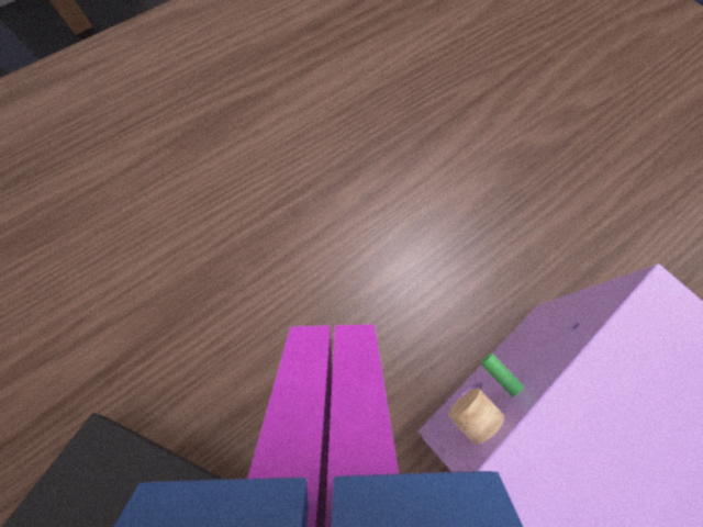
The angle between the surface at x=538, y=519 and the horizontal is 0 deg.
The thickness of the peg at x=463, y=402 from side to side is 1.5 centimeters.
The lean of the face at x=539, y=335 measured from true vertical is 0 deg.
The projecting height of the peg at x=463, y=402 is 1.2 centimeters.
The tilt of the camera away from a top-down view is 17 deg.
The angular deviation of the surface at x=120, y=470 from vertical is 75 deg.
